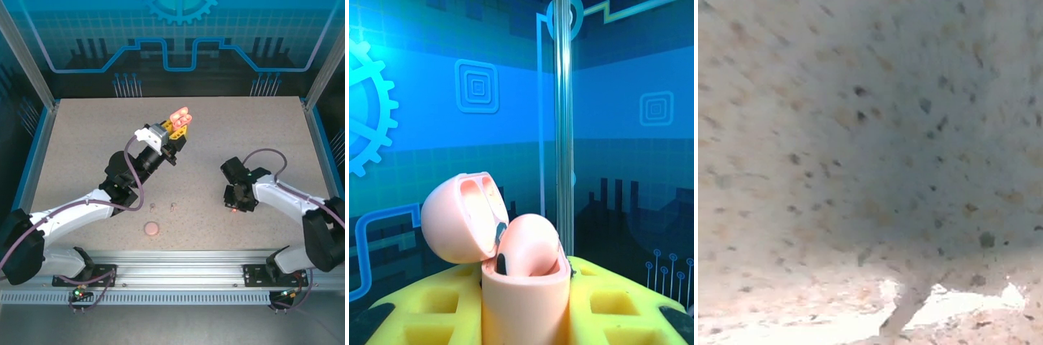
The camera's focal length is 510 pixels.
Q: does the camera sit more than 0.06 m from point <846, 120>
Write 1 for yes and 0 for no.
A: 1
Q: Let me know the depth of point <793, 4>. Round it.
A: I'd say 0.11 m.
Q: Measure point <983, 293> to point <913, 185>, straight line. Round it.
A: roughly 0.03 m
Q: Checking: how far is point <983, 293> from my camera right now? Round it.
A: Roughly 0.12 m from the viewpoint.
Q: For this image, determine the depth of point <807, 47>. Round it.
A: Roughly 0.11 m.
